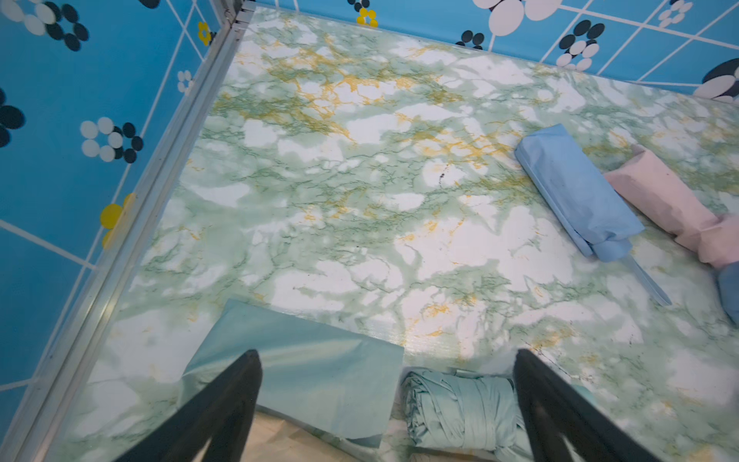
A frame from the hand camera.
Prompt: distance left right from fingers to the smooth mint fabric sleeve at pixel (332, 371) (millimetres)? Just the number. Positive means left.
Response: 42

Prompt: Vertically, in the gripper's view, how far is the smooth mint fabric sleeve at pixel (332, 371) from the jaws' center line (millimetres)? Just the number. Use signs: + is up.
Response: -122

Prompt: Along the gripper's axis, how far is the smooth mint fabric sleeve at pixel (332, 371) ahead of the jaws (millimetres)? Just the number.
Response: 79

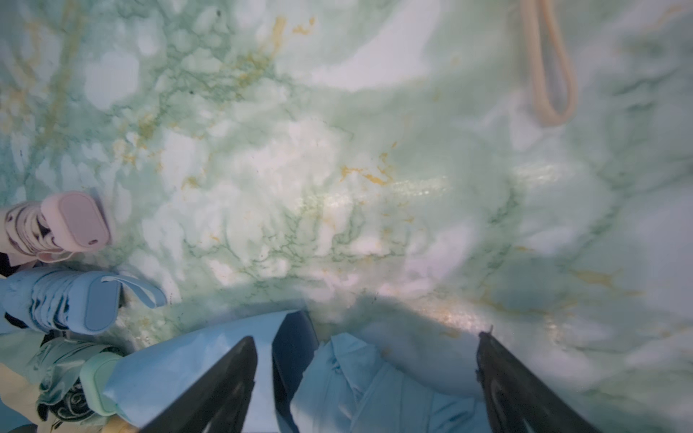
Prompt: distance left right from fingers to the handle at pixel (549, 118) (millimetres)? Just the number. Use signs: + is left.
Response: -69

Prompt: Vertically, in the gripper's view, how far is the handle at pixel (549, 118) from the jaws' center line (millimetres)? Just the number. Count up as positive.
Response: 77

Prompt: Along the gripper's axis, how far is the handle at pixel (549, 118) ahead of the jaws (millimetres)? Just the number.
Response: 33

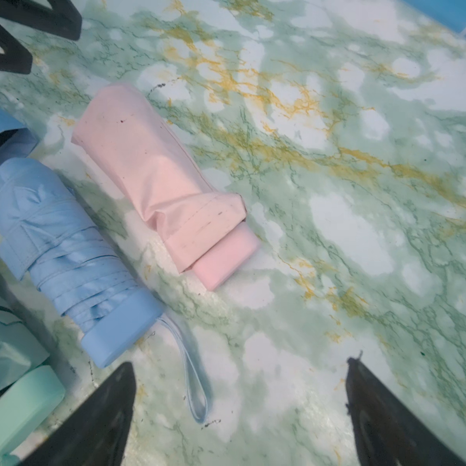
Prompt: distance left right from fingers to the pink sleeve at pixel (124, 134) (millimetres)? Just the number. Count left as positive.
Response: 86

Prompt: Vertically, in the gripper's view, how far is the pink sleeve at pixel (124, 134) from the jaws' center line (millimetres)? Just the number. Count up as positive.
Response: 58

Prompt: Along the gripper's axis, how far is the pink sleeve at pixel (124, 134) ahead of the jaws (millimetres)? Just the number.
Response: 147

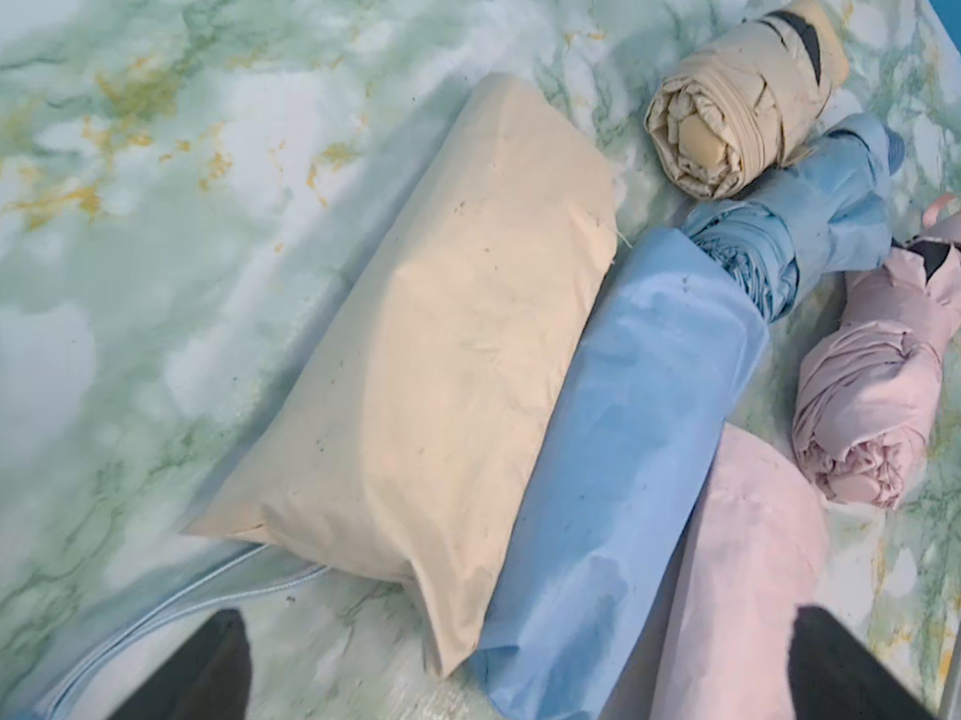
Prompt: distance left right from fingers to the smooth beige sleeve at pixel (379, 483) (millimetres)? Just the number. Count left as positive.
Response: 34

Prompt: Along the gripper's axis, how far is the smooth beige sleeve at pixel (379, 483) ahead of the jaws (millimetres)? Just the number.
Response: 72

